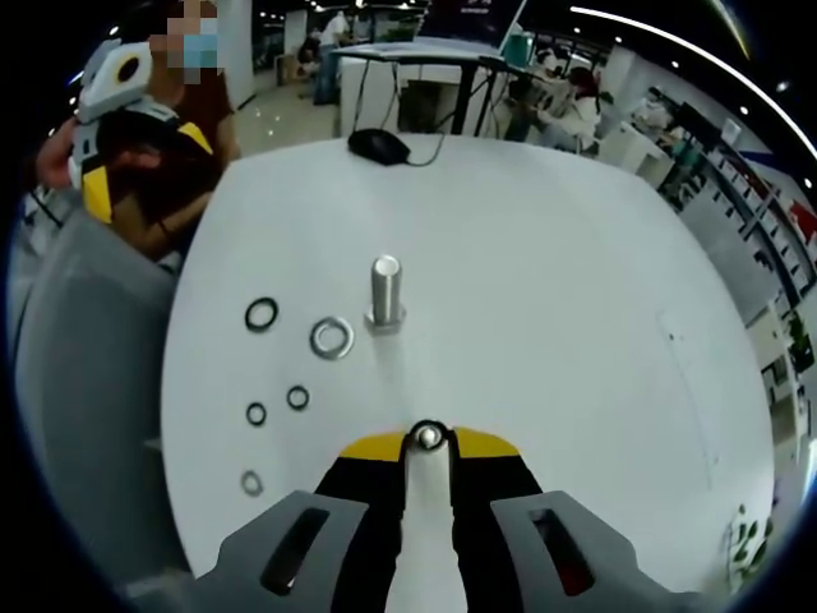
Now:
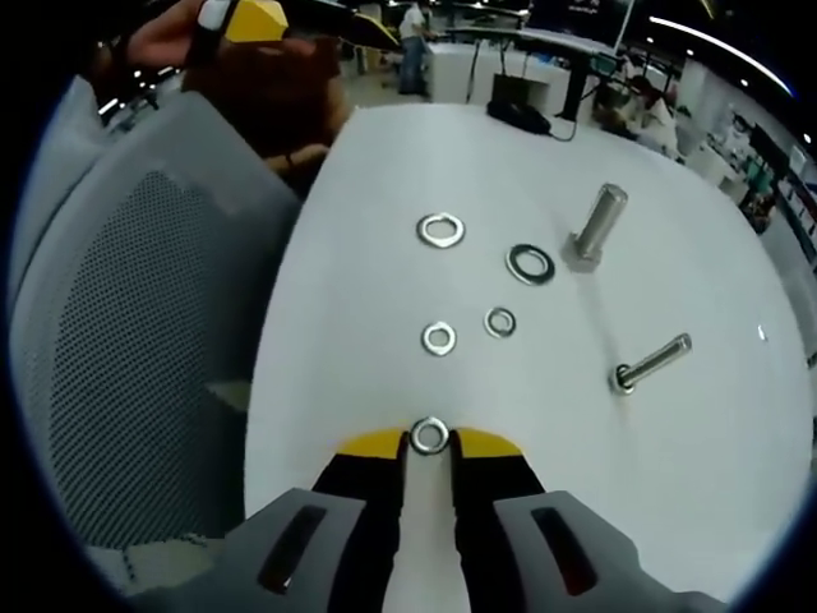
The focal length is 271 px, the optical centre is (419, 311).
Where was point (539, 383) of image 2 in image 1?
[331, 448]
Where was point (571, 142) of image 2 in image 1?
[431, 165]
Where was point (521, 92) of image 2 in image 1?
[431, 94]
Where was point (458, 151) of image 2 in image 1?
[299, 211]
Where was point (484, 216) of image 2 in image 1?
[300, 292]
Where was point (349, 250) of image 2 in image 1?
[201, 343]
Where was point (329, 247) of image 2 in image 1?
[190, 339]
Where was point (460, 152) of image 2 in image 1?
[300, 212]
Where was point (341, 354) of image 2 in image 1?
[203, 429]
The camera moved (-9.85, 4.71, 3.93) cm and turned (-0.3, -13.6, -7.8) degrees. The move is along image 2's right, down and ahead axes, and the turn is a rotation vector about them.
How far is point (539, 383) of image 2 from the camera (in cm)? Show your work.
Same point in image 1: (331, 448)
Lens distortion: too large to triangulate
Estimated depth ≈ 13.5 cm
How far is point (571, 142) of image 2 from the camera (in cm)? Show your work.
Same point in image 1: (431, 165)
Lens distortion: too large to triangulate
Estimated depth ≈ 30.9 cm
